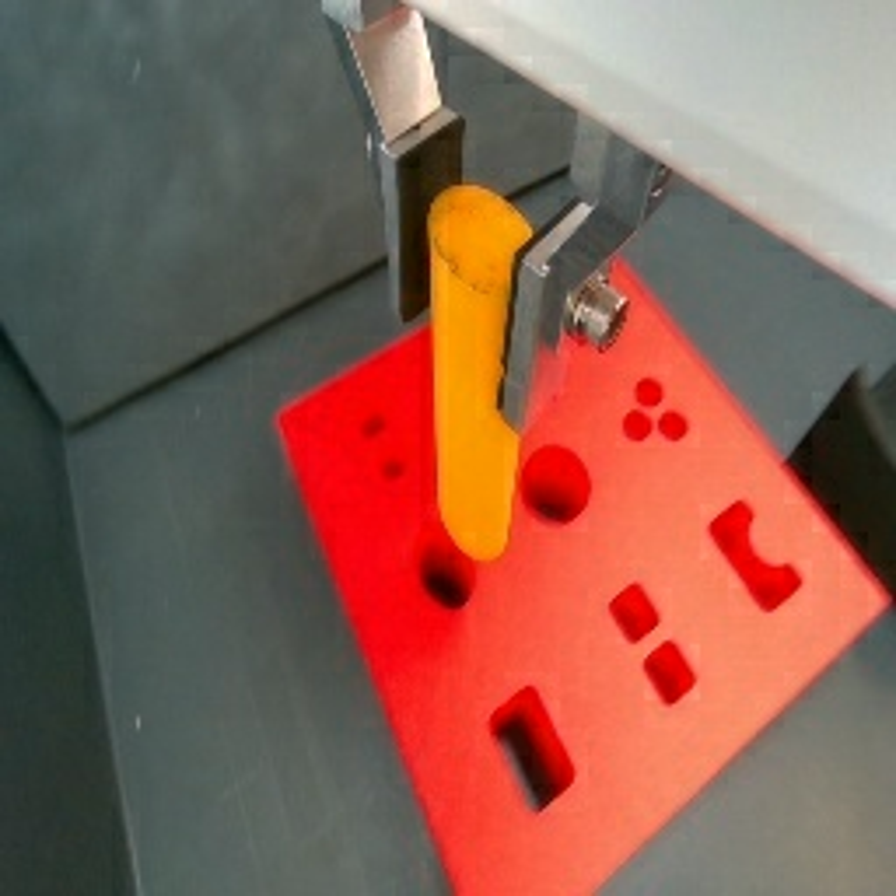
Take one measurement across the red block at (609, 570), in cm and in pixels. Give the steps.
Physical size ≈ 23.3 cm
Endpoints: (370, 666), (802, 493)
Size in pixels = sqrt((802 - 370)^2 + (666 - 493)^2) = 465 px
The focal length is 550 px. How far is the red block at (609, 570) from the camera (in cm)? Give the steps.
Distance = focal length * physical size / size in pixels = 550 * 23.3 / 465 = 27.6 cm
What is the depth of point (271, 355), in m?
0.395
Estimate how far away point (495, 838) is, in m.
0.224
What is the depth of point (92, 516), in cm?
34.3
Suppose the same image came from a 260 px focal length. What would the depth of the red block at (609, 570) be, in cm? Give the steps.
Distance = focal length * physical size / size in pixels = 260 * 23.3 / 465 = 13.0 cm
